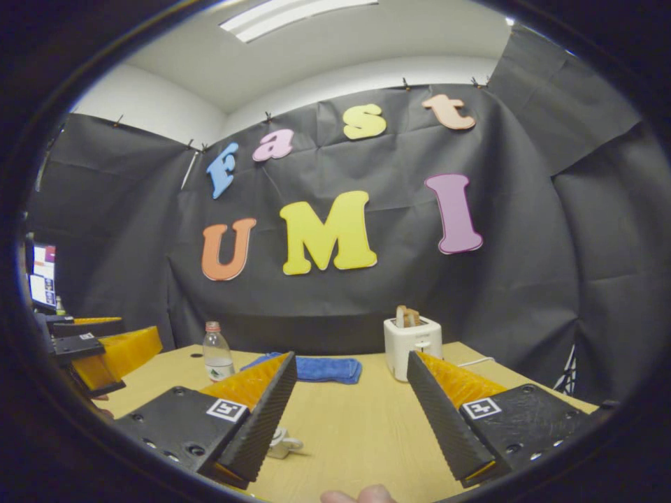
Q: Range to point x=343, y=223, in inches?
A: 30.9
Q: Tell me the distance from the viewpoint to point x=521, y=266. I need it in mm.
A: 526
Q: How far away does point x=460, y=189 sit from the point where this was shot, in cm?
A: 63.0
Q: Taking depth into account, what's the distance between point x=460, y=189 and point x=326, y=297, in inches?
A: 24.4
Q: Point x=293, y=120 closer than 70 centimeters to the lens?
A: No.
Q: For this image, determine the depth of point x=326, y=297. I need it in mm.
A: 755
